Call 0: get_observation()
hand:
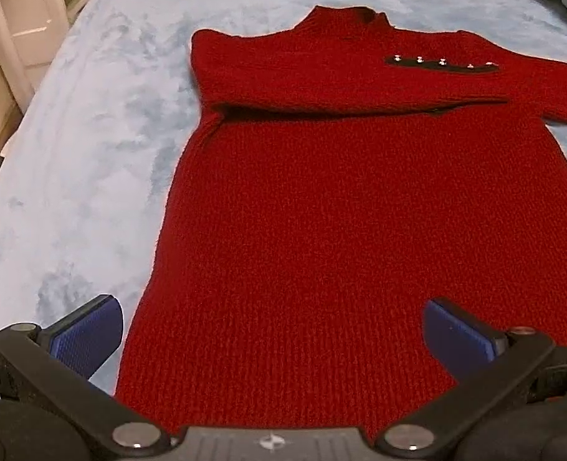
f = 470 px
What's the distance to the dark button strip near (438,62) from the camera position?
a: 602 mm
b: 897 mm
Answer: a: 602 mm
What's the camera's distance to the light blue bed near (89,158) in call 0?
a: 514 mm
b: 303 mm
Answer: a: 514 mm
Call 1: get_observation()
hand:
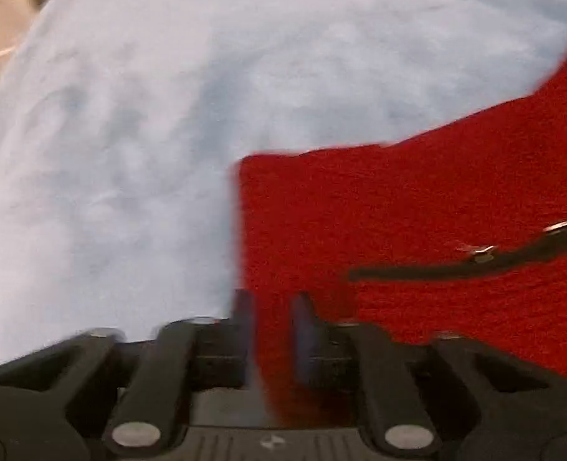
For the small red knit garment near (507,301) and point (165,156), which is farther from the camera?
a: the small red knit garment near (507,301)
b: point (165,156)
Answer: b: point (165,156)
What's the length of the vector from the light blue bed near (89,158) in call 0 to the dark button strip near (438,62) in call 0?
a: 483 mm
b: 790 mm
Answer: a: 483 mm
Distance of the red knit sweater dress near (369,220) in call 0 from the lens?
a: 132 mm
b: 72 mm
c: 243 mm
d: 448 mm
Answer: d: 448 mm
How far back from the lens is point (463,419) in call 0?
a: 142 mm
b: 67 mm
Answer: b: 67 mm
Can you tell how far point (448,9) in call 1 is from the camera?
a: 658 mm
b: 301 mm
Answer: b: 301 mm
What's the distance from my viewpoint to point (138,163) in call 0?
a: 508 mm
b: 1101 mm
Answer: a: 508 mm
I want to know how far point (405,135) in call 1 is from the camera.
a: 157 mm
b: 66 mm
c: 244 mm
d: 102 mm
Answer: c: 244 mm
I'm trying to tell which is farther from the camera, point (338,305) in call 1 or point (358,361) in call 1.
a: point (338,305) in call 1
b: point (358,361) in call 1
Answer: a: point (338,305) in call 1
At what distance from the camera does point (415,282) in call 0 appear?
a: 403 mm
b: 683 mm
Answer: a: 403 mm
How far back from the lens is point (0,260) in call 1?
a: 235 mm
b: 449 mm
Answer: a: 235 mm
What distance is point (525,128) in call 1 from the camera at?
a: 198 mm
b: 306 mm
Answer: a: 198 mm
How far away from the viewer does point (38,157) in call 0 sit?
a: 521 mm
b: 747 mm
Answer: a: 521 mm
